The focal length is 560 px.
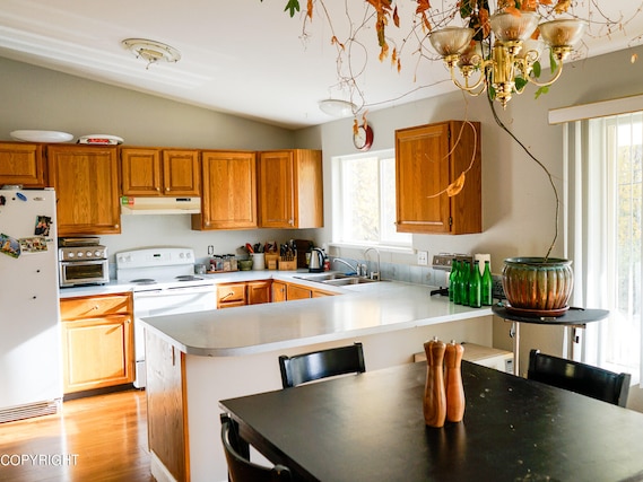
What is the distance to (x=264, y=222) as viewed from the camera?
17.9ft

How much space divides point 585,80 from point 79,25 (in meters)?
3.11

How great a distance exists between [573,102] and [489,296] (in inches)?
48.4

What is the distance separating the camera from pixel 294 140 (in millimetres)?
5990

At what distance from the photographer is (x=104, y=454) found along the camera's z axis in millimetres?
3408

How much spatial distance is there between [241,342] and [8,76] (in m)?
3.53

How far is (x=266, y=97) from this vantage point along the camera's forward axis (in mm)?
4812

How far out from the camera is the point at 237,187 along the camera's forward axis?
5.34 m

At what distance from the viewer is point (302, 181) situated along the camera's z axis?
5.31 meters

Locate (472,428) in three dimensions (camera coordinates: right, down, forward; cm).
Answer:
(42, 52, 156)

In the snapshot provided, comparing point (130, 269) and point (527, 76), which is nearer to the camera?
point (527, 76)

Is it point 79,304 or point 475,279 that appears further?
point 79,304

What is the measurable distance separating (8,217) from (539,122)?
367 cm

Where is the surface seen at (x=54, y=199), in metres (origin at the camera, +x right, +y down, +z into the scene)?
(-2.01, -0.32, 4.17)

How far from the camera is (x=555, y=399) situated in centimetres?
179

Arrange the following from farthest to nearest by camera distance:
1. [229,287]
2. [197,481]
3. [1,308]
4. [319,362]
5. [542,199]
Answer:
[229,287] → [1,308] → [542,199] → [197,481] → [319,362]

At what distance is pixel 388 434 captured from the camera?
153 cm

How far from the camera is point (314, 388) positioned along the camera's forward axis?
6.36ft

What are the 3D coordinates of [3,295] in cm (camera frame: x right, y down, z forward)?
(-228, 39, 397)

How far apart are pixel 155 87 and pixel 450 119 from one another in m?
2.66

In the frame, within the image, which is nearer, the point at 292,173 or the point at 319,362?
the point at 319,362

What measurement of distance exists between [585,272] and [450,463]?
2135 mm

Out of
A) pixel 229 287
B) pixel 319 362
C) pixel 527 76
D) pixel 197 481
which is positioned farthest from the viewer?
pixel 229 287
